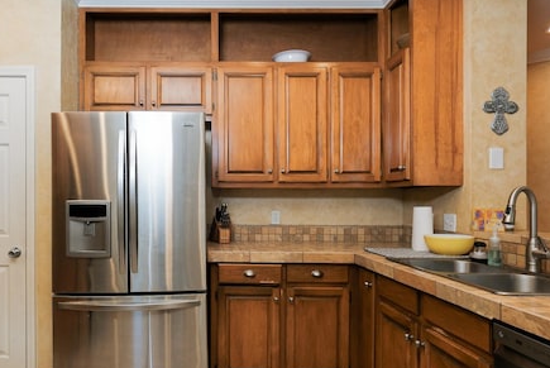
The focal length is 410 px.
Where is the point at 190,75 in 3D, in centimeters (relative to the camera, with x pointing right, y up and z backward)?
(-62, 78, -295)

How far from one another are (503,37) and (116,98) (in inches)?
99.9

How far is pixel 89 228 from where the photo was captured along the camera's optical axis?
2.26 m

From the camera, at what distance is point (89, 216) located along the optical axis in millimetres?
2265

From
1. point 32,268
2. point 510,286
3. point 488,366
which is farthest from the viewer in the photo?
point 32,268

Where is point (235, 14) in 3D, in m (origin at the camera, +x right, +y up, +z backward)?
(-0.30, 1.26, -3.13)

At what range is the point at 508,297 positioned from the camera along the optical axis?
1481mm

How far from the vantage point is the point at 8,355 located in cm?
242

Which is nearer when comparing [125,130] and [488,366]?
[488,366]

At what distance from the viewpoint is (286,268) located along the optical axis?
2.65 metres

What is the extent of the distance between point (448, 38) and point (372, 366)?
81.2 inches

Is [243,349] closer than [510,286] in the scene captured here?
No

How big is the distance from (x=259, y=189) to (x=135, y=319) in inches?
56.9

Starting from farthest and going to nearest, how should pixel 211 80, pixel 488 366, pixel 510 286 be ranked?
1. pixel 211 80
2. pixel 510 286
3. pixel 488 366

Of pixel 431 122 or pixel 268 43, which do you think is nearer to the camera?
pixel 431 122

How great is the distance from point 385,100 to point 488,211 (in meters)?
1.00

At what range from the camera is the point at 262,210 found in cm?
332

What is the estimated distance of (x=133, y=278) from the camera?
2300 millimetres

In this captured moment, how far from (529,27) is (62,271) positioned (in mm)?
4242

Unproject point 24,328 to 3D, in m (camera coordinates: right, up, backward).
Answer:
(-1.59, -0.92, -2.44)

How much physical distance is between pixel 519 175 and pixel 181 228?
208 cm

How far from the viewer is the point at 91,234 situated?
7.43ft

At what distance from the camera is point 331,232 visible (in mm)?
3339
